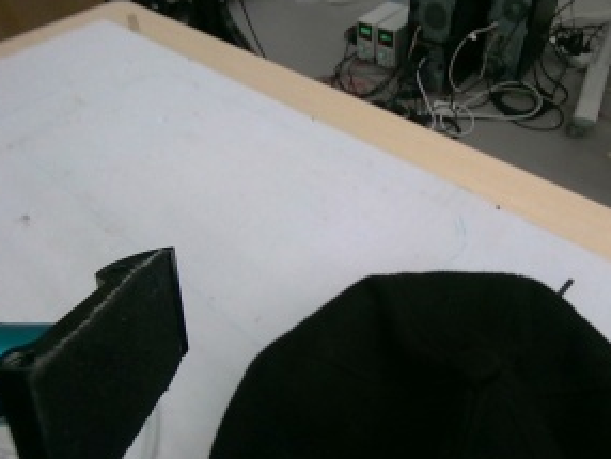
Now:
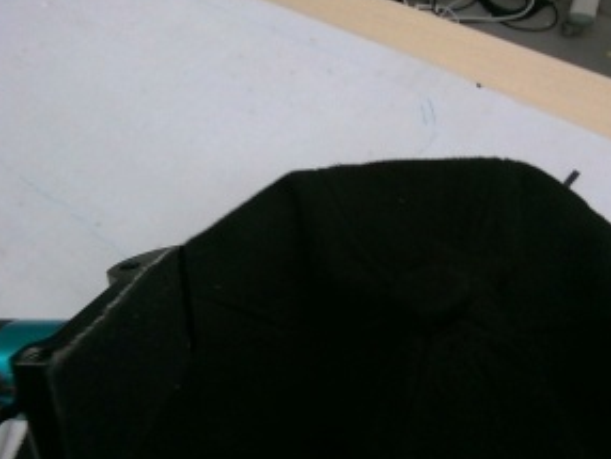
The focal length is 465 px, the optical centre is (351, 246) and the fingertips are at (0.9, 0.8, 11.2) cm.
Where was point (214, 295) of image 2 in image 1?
[325, 359]
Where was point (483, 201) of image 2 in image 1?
[504, 302]
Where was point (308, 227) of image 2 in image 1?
[384, 315]
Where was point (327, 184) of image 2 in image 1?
[398, 286]
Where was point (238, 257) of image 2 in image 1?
[337, 333]
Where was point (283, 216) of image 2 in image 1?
[368, 307]
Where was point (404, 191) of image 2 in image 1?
[449, 292]
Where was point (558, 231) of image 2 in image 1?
[557, 326]
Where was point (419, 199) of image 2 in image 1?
[459, 298]
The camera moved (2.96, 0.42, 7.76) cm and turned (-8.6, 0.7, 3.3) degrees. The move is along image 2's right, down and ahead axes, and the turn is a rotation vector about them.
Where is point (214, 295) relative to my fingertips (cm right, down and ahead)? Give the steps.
Same point in image 1: (325, 359)
Lens distortion: small
With the camera's turn undone = (325, 359) rotated by (8.6, -0.7, -3.3) degrees = (324, 289)
Shift in x = 324 - 214 = 110 px
Pixels from centre = 324 - 351 = -27 px
Depth = (focal length * move right - pixels from centre * move ahead) / shift = (465 * 2.96 - (-27) * 7.76) / 110 = (1376.4 - (-209.52)) / 110 = 1585.92 / 110 = 14.4 cm
Right of the camera = (x - centre x) * depth / focal length = (214 - 351) * 14.4 / 465 = -4.2 cm
Down from the camera = (y - centre y) * depth / focal length = (295 - 246) * 14.4 / 465 = 1.5 cm
From the fingertips = (right, down, depth) - fingertips = (-4.2, 1.5, 14.4) - (0.9, 0.8, 11.2) = (-5.1, 0.7, 3.2) cm
Would the fingertips close on that exact spot? no
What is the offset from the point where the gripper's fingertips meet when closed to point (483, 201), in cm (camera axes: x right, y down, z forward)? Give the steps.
Same point in image 1: (504, 302)
Lens distortion: small
With the camera's turn undone = (504, 302) rotated by (8.6, -0.7, -3.3) degrees = (498, 223)
Shift in y = 223 - 201 = 22 px
Pixels from centre = 223 - 246 = -23 px
Depth = (focal length * move down - pixels from centre * move ahead) / shift = (465 * 0.42 - (-23) * 7.76) / 22 = (195.3 - (-178.48)) / 22 = 373.78 / 22 = 17.0 cm
Right of the camera = (x - centre x) * depth / focal length = (483 - 351) * 17.0 / 465 = 4.8 cm
Down from the camera = (y - centre y) * depth / focal length = (201 - 246) * 17.0 / 465 = -1.6 cm
From the fingertips = (right, down, depth) - fingertips = (4.8, -1.6, 17.0) - (0.9, 0.8, 11.2) = (3.9, -2.4, 5.8) cm
Would the fingertips close on that exact spot? no
